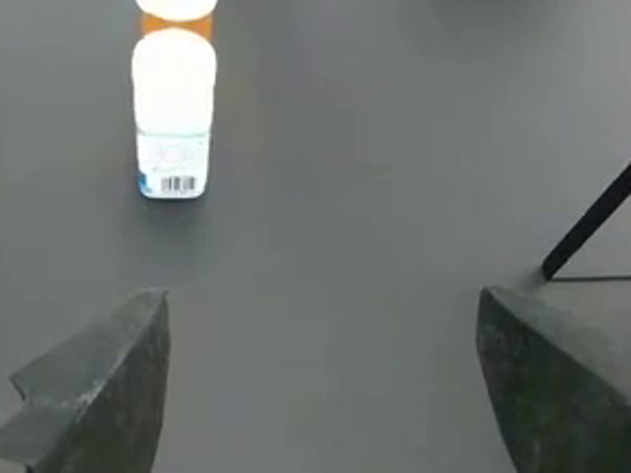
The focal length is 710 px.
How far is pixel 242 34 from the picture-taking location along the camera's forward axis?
469mm

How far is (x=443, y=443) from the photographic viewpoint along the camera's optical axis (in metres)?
0.344

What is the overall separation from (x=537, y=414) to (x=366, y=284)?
292 mm

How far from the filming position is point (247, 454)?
0.324 m

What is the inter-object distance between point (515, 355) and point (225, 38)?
405 millimetres

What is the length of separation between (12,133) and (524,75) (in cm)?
33.6

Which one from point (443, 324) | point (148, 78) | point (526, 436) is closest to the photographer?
point (526, 436)

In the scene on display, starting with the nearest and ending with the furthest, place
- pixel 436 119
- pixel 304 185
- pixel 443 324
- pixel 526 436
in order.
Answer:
1. pixel 526 436
2. pixel 443 324
3. pixel 304 185
4. pixel 436 119

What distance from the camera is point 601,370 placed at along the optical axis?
7.9 cm

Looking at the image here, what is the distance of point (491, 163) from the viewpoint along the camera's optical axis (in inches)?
17.50

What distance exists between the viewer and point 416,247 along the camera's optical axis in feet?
1.317

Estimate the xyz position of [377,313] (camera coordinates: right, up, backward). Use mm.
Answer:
(31, -39, -375)

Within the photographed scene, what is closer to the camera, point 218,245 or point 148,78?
point 148,78

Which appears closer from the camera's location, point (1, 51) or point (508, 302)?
point (508, 302)

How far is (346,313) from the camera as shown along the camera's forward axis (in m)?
0.371

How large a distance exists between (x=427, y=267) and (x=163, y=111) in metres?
0.165

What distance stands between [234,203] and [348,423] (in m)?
0.133

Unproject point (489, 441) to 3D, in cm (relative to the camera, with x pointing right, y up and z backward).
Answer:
(8.1, -9.6, -34.9)

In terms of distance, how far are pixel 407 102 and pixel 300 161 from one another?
0.296 ft

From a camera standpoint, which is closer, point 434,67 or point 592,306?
point 592,306

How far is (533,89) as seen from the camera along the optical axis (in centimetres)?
48.7

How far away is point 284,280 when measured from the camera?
37.5 cm

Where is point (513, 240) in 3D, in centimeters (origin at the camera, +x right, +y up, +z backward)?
(11.1, -0.2, -41.5)
